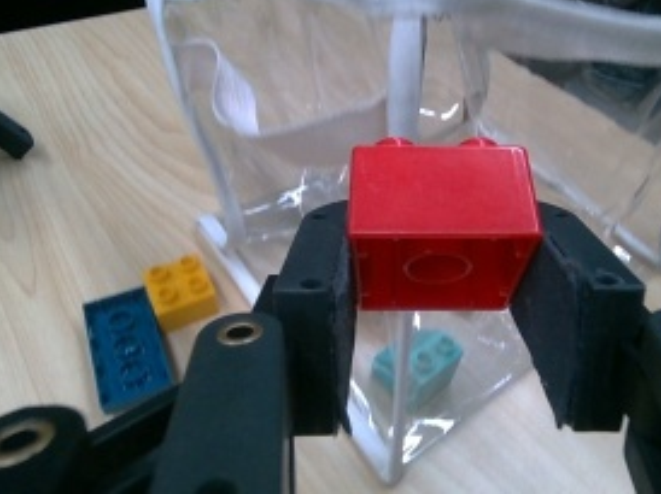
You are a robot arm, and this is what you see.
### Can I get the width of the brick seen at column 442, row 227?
Roughly 0.033 metres.

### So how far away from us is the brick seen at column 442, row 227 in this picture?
Roughly 0.090 metres.

